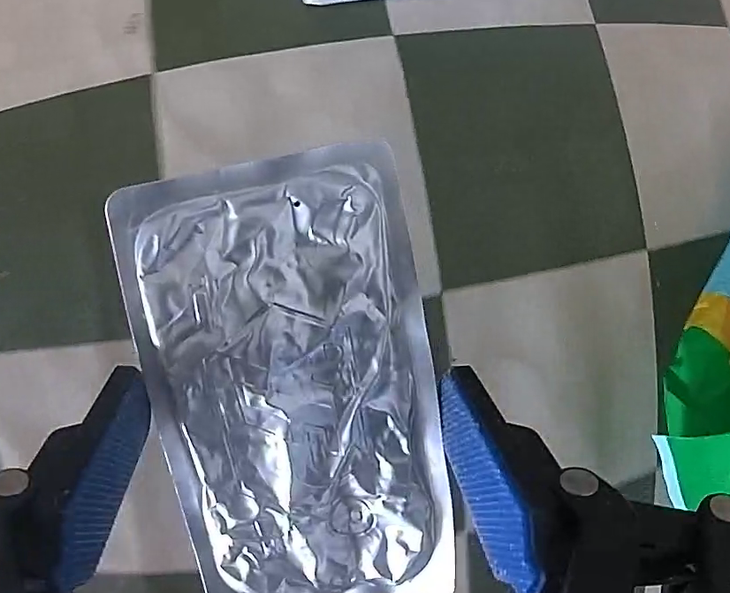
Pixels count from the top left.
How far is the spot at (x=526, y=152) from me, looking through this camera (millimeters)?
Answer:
165 mm
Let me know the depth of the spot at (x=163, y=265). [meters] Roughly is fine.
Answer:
0.11 m
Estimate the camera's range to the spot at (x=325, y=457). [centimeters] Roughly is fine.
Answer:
12 cm
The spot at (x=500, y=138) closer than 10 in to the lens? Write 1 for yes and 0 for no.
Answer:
1
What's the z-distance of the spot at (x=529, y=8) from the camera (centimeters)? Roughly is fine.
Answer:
16 cm
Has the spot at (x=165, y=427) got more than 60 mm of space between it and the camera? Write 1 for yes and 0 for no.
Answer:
1
